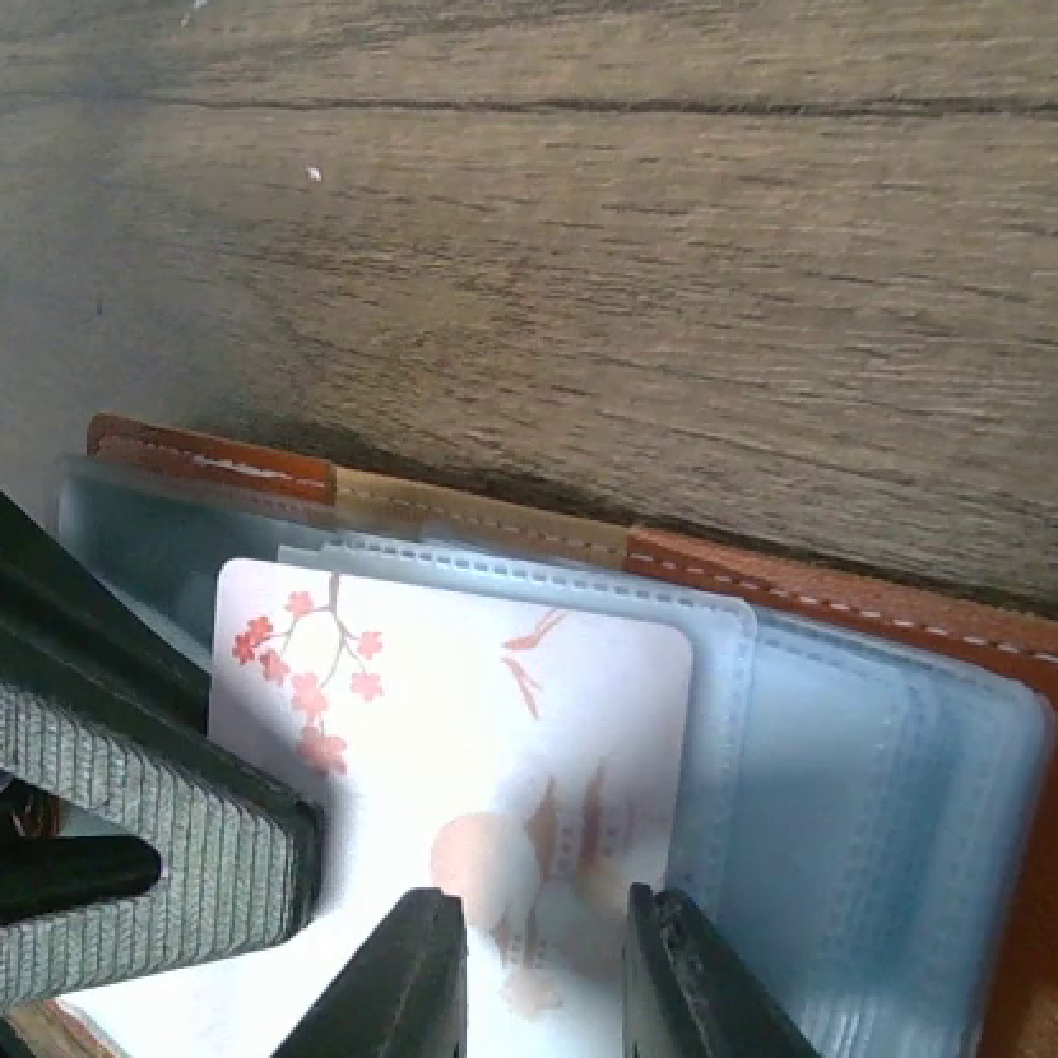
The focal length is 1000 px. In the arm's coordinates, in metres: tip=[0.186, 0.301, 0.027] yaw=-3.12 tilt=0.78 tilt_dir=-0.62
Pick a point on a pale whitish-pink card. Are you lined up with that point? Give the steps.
Pale whitish-pink card: at (488, 745)
Where the gripper would land, going straight down: (578, 936)
Offset right in the image ≈ -0.010 m
Offset up in the image ≈ 0.018 m
Image right, in the arm's axes = (cos(yaw), sin(yaw)) = (cos(-3.12), sin(-3.12)) = (-1.000, -0.022)
Image up, in the arm's axes = (-sin(yaw), cos(yaw)) = (0.022, -1.000)
Move = offset right × image right + offset up × image up = -0.010 × (-1.000, -0.022) + 0.018 × (0.022, -1.000) = (0.010, -0.018) m
New position = tip + move = (0.186, 0.301) + (0.010, -0.018) = (0.196, 0.283) m
Distance to move = √(0.010² + (-0.018)²) = 0.021 m
Lined up (within 0.02 m)? 0.021 ≥ 0.02, so no
